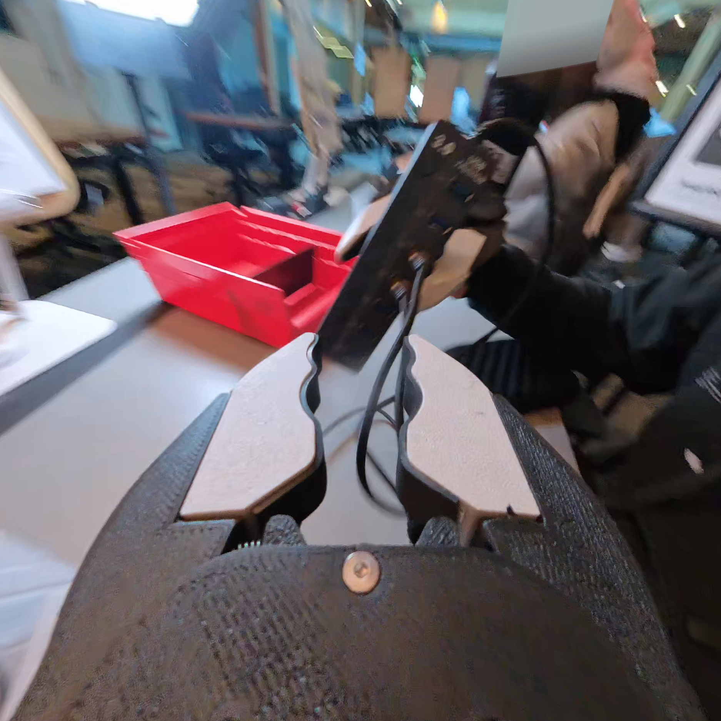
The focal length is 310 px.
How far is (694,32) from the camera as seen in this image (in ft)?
11.798

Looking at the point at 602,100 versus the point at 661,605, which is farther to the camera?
the point at 602,100

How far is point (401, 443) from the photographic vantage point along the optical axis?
0.254ft

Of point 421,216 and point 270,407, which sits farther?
point 421,216

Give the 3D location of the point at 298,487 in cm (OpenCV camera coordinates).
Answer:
(-1.4, 2.8, 6.9)

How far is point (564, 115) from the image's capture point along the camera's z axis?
73.7 centimetres

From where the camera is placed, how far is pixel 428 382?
0.321 ft

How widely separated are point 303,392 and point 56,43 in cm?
614.5

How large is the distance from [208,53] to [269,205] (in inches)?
11.67

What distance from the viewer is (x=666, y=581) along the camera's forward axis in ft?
0.730

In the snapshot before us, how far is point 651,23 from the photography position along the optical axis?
144.08 inches

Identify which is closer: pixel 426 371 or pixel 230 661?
pixel 230 661

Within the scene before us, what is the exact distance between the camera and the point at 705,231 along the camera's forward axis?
512mm

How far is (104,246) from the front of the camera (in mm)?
2082

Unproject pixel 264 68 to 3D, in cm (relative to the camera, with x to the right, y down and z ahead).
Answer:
(-129.9, -396.8, 419.9)

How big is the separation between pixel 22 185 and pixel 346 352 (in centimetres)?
41.8

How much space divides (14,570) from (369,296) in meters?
0.248

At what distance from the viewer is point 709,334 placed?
0.975 ft

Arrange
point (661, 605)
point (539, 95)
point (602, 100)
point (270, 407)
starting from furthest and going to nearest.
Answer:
point (602, 100) > point (661, 605) > point (539, 95) > point (270, 407)

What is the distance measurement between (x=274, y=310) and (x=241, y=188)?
354.7 cm

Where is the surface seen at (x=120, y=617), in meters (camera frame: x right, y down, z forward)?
(-0.037, 0.039, 0.048)

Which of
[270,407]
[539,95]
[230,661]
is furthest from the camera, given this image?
[539,95]

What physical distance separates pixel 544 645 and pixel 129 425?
1.261ft
